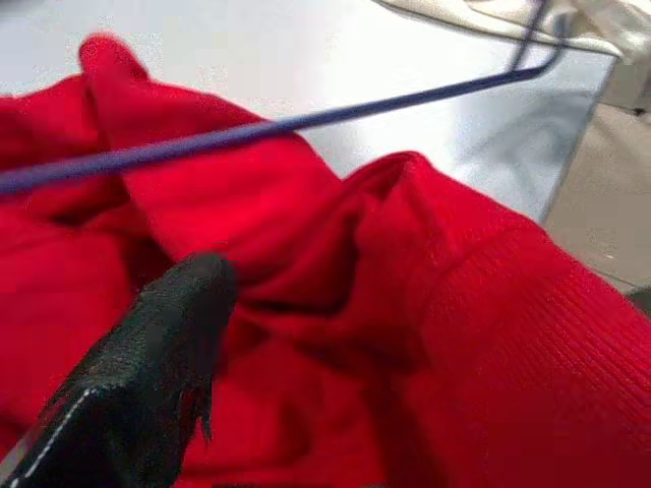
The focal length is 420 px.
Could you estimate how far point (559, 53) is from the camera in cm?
26.4

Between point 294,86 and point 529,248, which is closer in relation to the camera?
point 529,248

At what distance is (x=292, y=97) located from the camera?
0.919 feet

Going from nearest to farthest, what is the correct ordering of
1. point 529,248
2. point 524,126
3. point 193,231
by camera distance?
point 529,248
point 193,231
point 524,126

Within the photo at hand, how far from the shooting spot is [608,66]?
250 mm

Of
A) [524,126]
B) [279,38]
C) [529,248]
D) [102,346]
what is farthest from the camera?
[279,38]

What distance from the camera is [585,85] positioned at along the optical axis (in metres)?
0.244

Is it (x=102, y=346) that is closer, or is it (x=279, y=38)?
(x=102, y=346)

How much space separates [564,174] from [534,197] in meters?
0.024

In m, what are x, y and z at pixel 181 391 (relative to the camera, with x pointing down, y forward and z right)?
(0.025, 0.071, -0.025)

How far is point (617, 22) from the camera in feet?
0.859

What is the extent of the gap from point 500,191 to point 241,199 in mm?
139

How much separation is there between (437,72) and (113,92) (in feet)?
0.660

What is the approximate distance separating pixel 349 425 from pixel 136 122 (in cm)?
13.3

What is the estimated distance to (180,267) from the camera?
0.085 metres

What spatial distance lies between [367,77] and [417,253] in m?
0.216

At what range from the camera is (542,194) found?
0.683 feet

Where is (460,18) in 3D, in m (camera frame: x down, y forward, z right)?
(-0.164, 0.296, 0.094)

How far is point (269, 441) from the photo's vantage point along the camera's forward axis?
5.35 inches

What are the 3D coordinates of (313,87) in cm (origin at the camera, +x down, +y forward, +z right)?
(-10.8, 28.2, -1.1)

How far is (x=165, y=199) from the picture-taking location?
13.8 cm

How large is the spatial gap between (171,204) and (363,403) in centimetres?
9.3

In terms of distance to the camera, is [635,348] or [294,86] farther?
[294,86]
